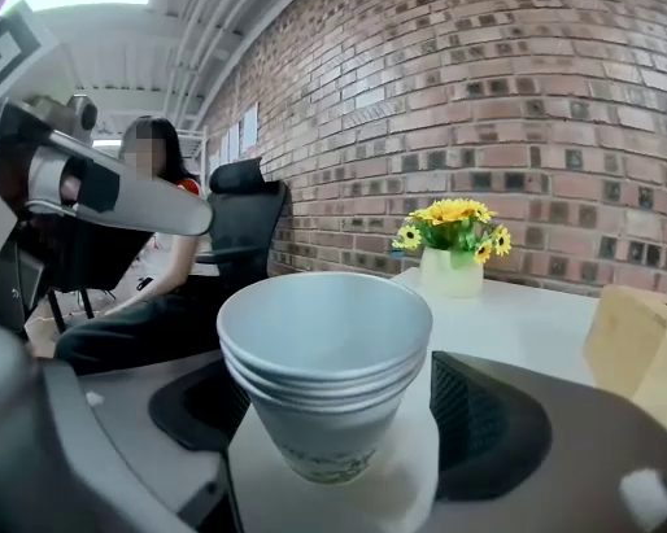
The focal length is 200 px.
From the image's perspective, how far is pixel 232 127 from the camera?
3.896 ft

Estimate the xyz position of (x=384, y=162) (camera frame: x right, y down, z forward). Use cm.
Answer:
(14.4, -29.4, 50.4)

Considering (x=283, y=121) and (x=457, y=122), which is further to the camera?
(x=283, y=121)

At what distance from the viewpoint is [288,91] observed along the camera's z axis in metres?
0.717

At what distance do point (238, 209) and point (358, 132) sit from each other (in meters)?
0.591

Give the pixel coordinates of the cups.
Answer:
(322,367)

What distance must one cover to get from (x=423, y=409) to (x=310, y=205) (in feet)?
2.410

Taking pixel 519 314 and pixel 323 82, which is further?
pixel 323 82

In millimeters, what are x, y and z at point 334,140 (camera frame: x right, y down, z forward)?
(0, -436, 608)

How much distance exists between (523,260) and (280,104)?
3.664 ft

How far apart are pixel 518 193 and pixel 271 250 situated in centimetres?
100.9

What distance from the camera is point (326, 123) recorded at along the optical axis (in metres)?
0.616

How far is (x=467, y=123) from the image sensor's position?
333 mm

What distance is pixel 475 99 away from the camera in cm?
30.1

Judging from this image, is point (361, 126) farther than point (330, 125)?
No

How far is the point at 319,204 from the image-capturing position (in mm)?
710

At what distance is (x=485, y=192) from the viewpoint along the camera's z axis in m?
0.349

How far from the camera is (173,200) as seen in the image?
0.263ft
